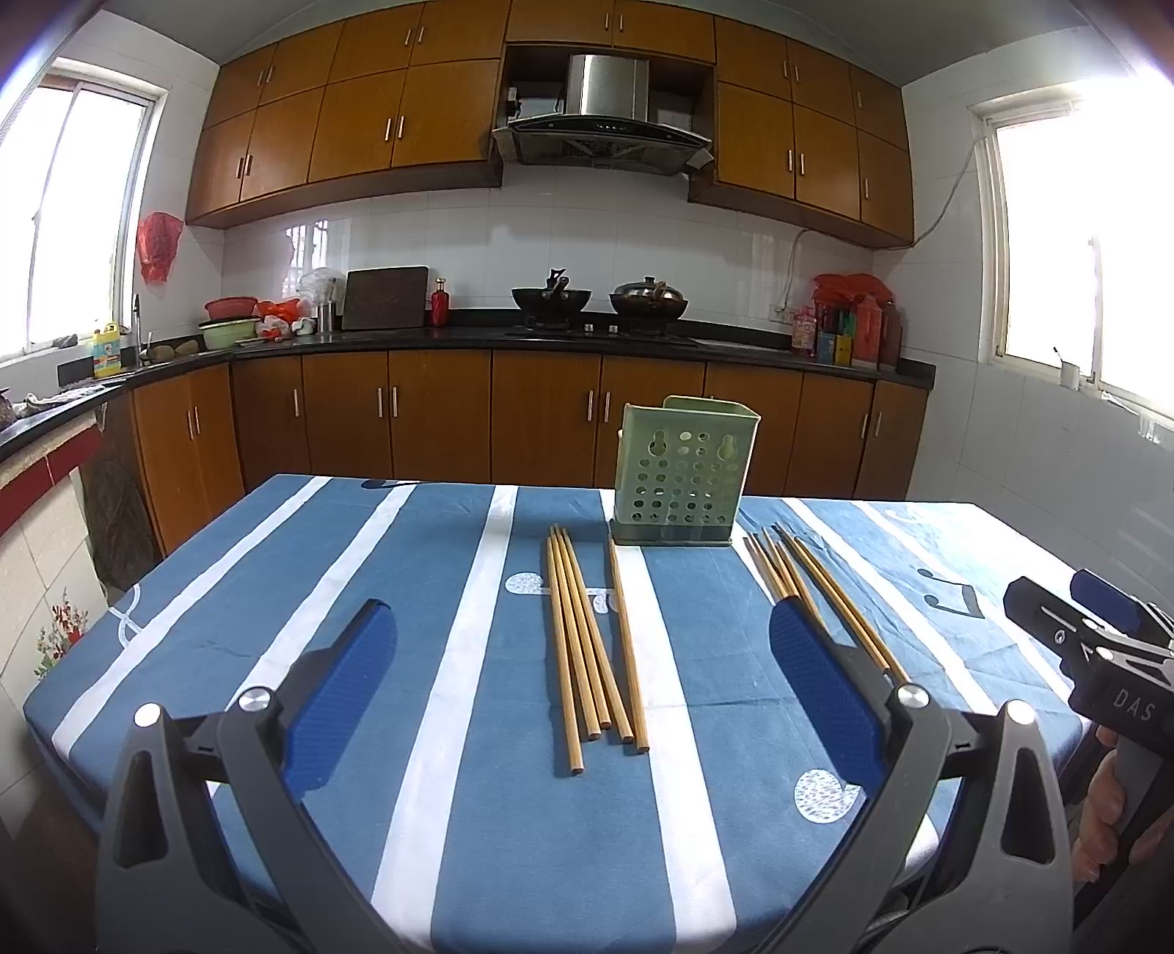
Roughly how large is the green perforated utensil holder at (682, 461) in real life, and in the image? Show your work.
Actual size ≈ 15.3 cm
Opposite edges: (678, 543), (692, 397)
Size in the image = √((692 - 678)² + (543 - 397)²) = 147 px
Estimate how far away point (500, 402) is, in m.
1.53
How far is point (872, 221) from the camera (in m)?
1.53
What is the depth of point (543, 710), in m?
0.24
